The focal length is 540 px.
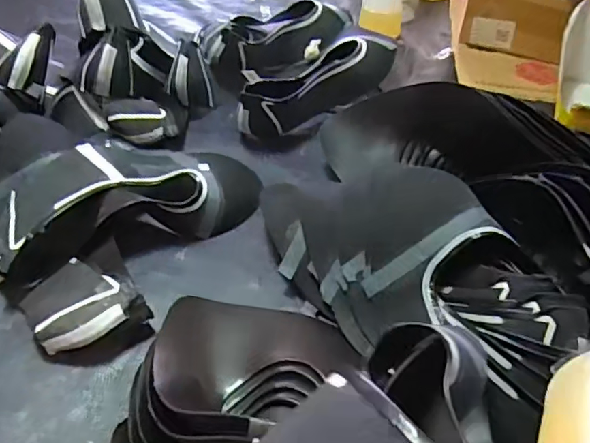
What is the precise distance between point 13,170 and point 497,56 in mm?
636

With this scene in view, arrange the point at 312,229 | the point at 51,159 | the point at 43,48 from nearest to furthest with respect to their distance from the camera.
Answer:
the point at 312,229 < the point at 51,159 < the point at 43,48

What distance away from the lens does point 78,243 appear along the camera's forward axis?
0.49m

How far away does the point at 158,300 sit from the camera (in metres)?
0.48

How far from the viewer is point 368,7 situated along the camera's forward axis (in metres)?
0.80

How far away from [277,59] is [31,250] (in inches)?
16.50

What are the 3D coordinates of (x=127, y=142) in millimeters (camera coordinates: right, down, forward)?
(-203, -95, 649)

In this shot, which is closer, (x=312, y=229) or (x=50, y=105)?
(x=312, y=229)

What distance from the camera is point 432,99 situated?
1.787 ft

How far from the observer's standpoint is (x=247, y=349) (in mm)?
430

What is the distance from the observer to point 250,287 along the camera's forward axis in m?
0.50

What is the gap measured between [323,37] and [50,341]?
530 millimetres

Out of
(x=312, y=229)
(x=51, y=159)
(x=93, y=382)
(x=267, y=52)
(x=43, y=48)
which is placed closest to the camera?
(x=93, y=382)

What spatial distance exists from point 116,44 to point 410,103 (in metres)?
0.34

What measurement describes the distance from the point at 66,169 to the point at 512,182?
40.9 cm

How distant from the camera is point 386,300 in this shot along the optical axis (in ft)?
1.46

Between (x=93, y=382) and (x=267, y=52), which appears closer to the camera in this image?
(x=93, y=382)

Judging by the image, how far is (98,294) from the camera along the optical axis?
0.44 meters

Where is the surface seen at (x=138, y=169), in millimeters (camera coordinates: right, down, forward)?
(-161, -54, 554)

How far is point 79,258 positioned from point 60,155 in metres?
0.12

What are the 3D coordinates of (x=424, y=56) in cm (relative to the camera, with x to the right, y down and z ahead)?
(18.3, -23.5, 76.2)

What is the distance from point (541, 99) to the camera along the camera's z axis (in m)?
0.68

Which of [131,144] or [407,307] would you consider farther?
[131,144]
